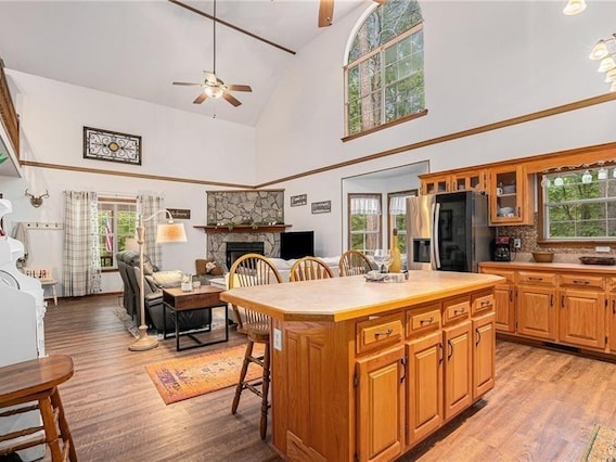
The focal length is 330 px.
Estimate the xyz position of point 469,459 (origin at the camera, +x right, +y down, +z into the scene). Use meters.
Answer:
(0.91, 1.28, 1.81)

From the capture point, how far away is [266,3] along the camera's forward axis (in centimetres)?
629

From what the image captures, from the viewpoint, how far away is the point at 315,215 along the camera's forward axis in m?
7.74

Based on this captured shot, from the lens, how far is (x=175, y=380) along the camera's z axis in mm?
2920

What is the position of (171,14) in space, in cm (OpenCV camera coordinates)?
(-270, -430, 650)

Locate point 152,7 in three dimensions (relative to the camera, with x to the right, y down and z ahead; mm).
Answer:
(-2977, -4292, 6282)

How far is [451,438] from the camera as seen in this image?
1.99 meters

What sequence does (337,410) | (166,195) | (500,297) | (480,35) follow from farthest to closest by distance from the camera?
1. (166,195)
2. (480,35)
3. (500,297)
4. (337,410)

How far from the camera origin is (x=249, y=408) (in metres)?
2.42

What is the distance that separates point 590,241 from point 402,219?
346cm

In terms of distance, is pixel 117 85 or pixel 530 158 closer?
pixel 530 158

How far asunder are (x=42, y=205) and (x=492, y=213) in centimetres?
839

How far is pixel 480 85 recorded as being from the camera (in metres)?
4.63

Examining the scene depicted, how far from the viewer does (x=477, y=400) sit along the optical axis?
7.67 ft

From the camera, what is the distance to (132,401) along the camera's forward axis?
101 inches

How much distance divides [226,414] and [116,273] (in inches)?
260

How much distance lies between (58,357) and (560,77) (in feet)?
17.9

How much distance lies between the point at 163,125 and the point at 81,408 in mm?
7465

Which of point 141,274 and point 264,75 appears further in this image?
point 264,75

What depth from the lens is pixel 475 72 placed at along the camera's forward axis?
4.67m

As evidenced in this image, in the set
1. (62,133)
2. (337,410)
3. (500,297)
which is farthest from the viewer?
(62,133)

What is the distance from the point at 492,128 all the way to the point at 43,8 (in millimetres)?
7754

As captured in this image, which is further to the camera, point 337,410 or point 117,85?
point 117,85
